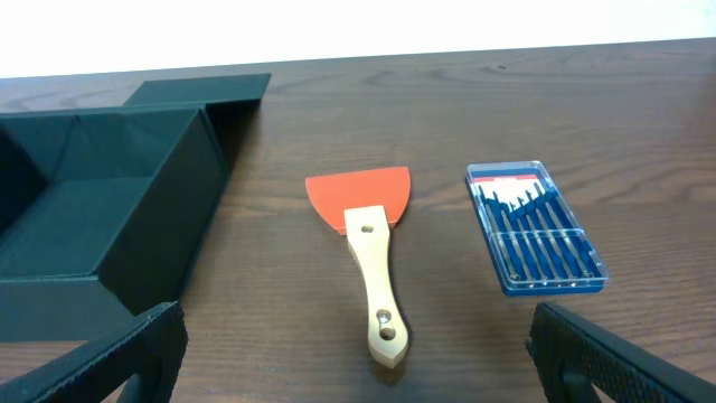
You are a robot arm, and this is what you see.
What distance is the point at (637, 161) from the camera at? Measure in cm.
~35.2 centimeters

Between the point at (399, 124) and the point at (449, 16), how much farther out is the latter? Measure in cm.
~11.0 centimeters

At what distance from the camera does the point at (449, 43) appear? Measure in cm.
~56.2 centimeters

Give me the depth of the point at (520, 76). Measure in cm.
~49.4 centimeters

Say the depth of the point at (56, 71). Measure in cm.
~60.5 centimeters

Depth of the point at (210, 353) from the viewer? Measure in cm.
~24.0 centimeters

